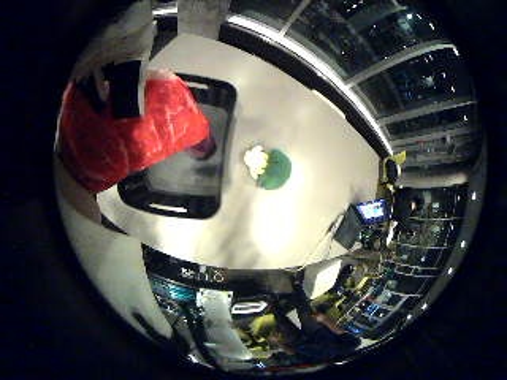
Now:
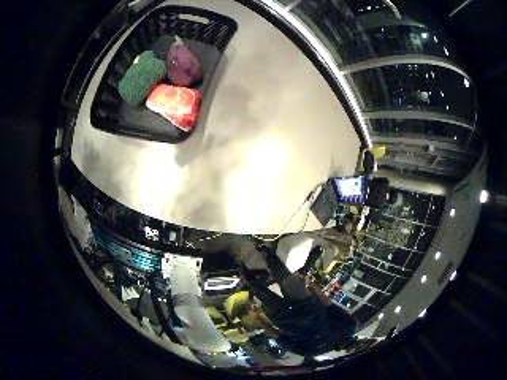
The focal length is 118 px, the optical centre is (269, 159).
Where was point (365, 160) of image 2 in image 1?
[387, 171]
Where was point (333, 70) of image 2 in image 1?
[339, 85]
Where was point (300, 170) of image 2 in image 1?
[319, 206]
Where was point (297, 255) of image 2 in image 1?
[326, 276]
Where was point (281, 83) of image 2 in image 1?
[290, 128]
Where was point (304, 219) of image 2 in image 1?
[328, 247]
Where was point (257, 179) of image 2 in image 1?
[278, 223]
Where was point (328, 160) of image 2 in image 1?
[347, 187]
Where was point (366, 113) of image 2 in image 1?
[381, 119]
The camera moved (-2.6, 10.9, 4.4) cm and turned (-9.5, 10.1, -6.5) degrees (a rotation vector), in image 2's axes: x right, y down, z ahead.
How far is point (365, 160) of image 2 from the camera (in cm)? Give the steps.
Match in image 1: (387, 171)
Lens distortion: too large to triangulate
Depth by eye ≈ 184.5 cm
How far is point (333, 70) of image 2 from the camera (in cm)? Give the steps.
Match in image 1: (339, 85)
Lens distortion: too large to triangulate
Depth by eye ≈ 129.1 cm
